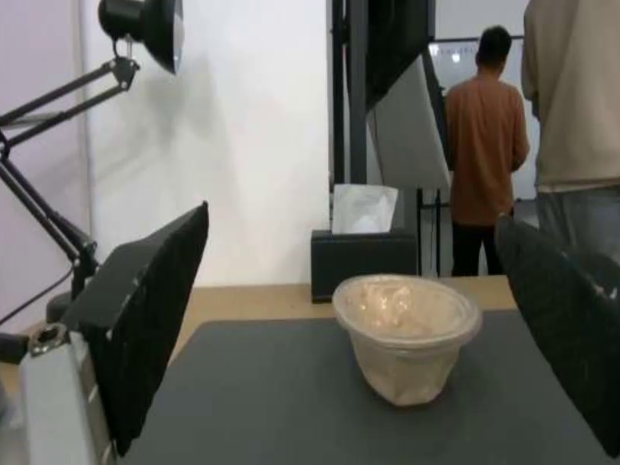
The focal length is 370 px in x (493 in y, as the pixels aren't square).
What is the depth value of pixel [352, 201] in cm? Tell me briefly.
That's 71.4 centimeters.
What distance is pixel [337, 52] from the camera at in cm? Tell me briefly.
It's 124.9 centimeters away.
Which of pixel [350, 294] and pixel [535, 464] is at the greater distance from the camera? Tell me briefly.
Pixel [350, 294], it's more distant.
